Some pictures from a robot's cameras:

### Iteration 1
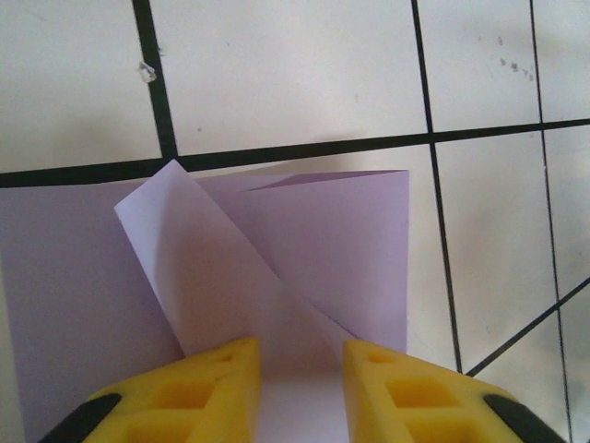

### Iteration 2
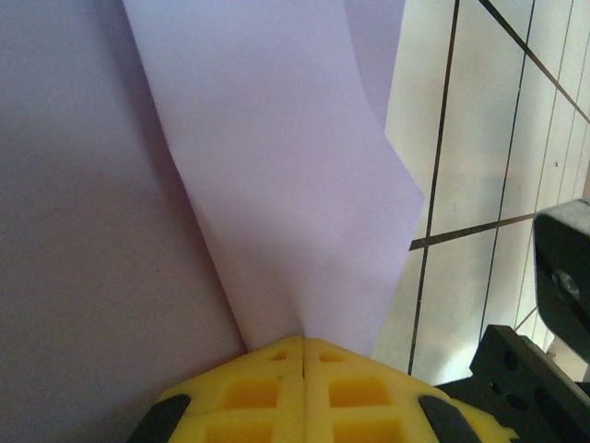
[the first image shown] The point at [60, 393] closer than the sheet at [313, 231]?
yes
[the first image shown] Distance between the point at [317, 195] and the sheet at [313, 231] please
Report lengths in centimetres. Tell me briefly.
Roughly 1.0 cm.
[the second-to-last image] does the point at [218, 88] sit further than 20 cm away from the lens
no
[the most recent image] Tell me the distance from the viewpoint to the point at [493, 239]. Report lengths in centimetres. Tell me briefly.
21.8 cm, roughly.
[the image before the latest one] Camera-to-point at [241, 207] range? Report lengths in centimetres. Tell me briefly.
It's about 9.1 cm away.
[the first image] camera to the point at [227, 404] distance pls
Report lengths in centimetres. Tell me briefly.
Close to 6.1 cm.
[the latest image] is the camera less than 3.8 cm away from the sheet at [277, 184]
no
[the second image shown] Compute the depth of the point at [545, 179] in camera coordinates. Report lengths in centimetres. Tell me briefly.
The point at [545, 179] sits about 30.2 cm away.
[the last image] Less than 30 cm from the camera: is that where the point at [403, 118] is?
yes
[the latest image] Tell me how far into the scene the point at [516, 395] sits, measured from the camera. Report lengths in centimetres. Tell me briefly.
Close to 12.0 cm.
